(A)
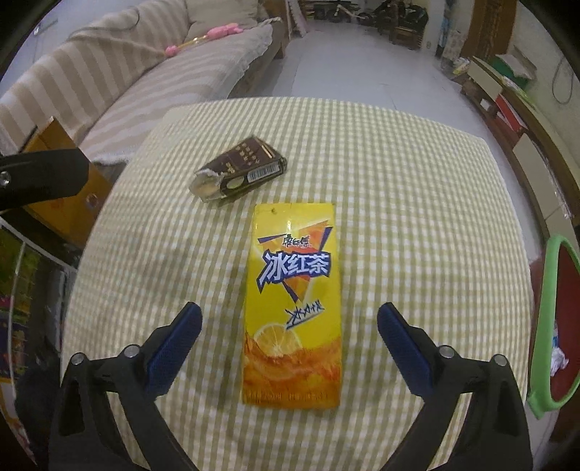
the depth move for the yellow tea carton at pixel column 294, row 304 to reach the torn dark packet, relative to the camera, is farther
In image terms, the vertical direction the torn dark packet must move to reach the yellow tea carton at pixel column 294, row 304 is down.
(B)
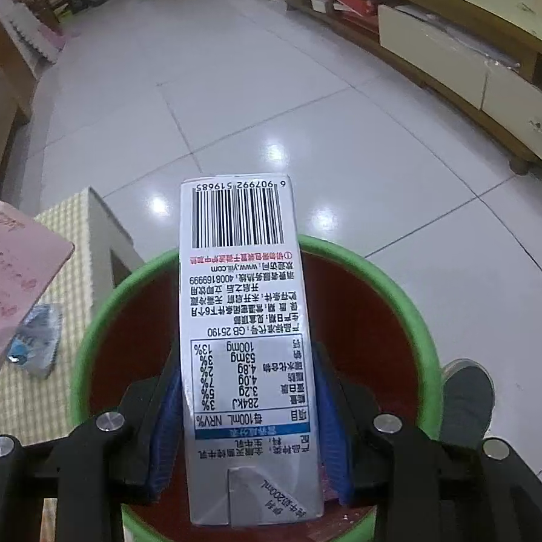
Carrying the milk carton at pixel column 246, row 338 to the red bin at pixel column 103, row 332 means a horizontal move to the left in the frame.
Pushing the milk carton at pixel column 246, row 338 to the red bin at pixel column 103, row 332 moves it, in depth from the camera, farther
